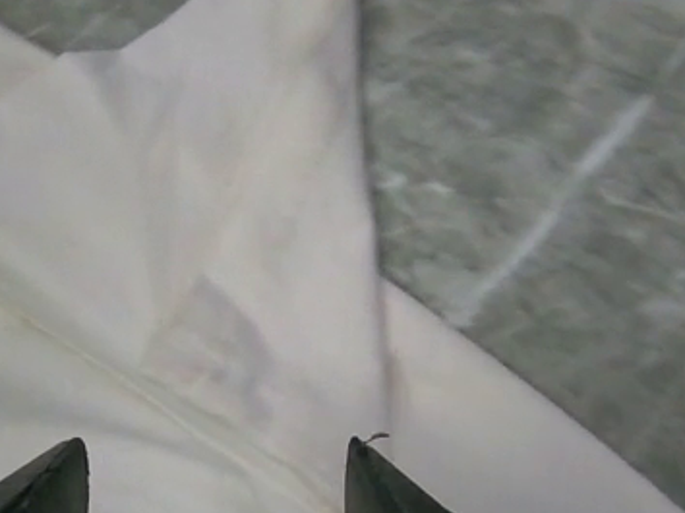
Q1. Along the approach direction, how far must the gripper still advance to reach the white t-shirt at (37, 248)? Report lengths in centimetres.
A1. 10.8

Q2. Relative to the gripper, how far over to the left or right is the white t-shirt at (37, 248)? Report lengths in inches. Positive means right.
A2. -2.4

